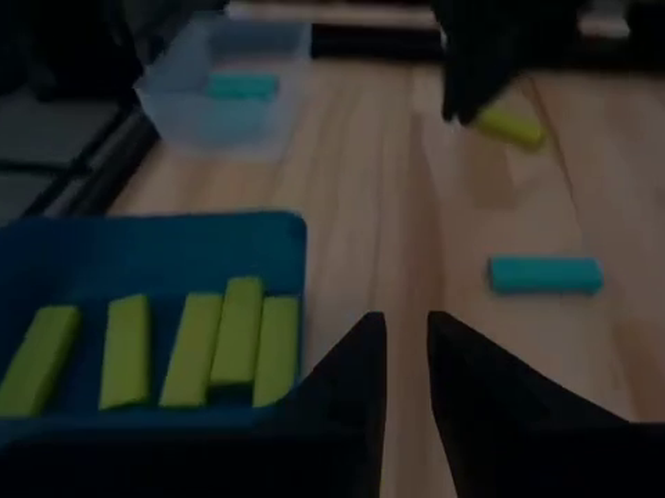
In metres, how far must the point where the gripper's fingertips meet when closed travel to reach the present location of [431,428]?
0.160

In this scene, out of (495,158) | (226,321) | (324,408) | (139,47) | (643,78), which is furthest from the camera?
(139,47)

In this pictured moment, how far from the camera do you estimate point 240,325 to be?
27.6cm

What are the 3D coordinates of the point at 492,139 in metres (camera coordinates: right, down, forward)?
(0.159, -0.110, 0.436)

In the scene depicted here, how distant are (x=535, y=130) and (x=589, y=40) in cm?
22.3

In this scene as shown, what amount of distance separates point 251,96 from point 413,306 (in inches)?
11.50

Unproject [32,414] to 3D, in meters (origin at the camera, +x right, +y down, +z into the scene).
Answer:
(-0.157, 0.087, 0.246)

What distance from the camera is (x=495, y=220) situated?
1.166ft

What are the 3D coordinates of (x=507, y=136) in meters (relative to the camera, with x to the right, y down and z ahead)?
(0.172, -0.111, 0.428)

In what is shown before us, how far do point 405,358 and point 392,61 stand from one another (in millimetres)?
415

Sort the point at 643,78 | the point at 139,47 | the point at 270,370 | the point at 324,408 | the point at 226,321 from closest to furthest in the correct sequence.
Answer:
1. the point at 324,408
2. the point at 270,370
3. the point at 226,321
4. the point at 643,78
5. the point at 139,47

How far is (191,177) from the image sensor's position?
0.408m

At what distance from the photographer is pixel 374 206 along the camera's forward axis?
372 mm

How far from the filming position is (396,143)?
1.428 ft

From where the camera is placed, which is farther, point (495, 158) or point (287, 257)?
point (495, 158)

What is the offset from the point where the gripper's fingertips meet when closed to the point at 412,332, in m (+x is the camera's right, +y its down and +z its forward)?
(0.033, 0.034, 0.177)

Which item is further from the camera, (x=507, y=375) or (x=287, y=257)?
(x=287, y=257)

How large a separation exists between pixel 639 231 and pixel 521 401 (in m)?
0.356

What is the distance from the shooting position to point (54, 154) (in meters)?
1.873

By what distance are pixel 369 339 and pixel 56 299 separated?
0.291 meters

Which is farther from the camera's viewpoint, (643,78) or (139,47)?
(139,47)

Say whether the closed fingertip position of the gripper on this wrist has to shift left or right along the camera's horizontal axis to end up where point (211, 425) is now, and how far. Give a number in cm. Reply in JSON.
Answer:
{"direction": "left", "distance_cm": 7.0}

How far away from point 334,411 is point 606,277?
319 mm

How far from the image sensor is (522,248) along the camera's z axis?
1.093 feet

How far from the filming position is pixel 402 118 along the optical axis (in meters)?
0.467

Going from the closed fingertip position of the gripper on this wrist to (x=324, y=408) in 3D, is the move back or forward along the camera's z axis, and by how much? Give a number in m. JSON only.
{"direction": "back", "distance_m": 0.047}

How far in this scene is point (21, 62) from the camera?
7.061ft
